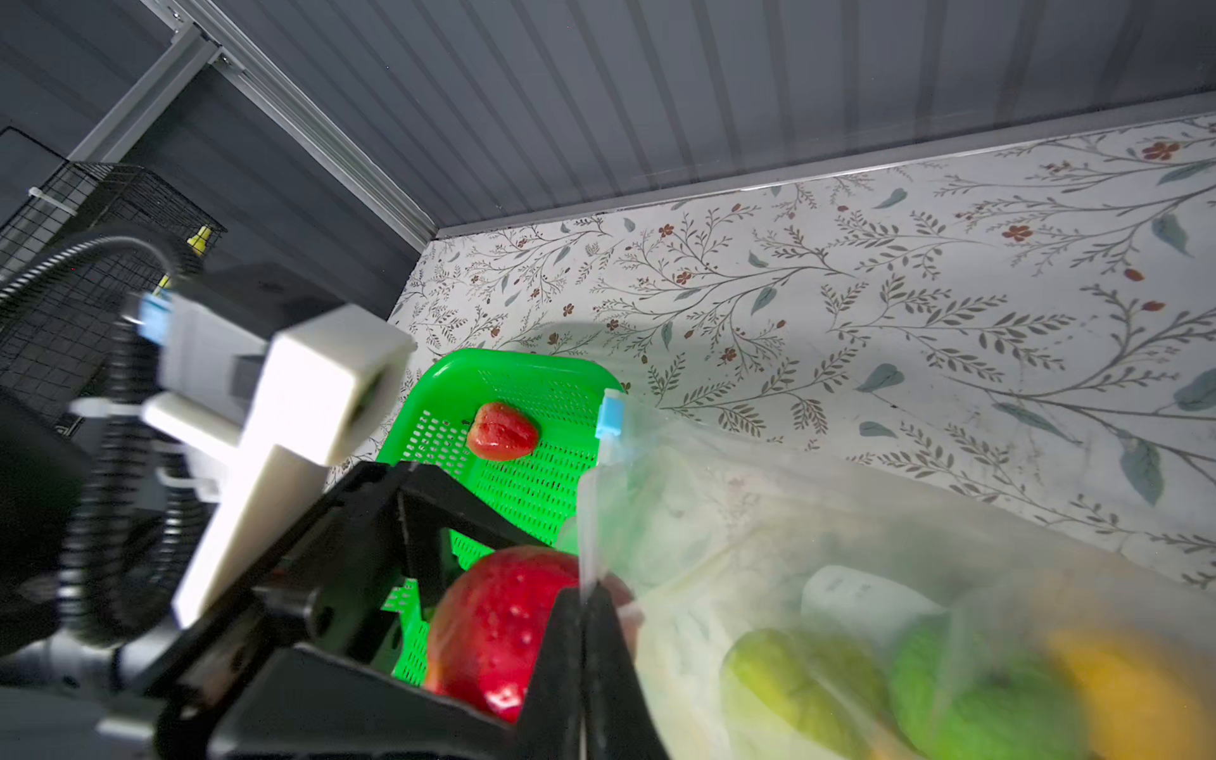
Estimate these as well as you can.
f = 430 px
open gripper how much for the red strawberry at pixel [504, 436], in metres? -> 0.068 metres.
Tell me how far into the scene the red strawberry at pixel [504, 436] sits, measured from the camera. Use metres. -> 0.437 metres.
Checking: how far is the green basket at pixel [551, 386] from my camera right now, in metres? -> 0.390 metres.
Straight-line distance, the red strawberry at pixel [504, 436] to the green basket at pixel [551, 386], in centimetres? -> 8.6 centimetres.
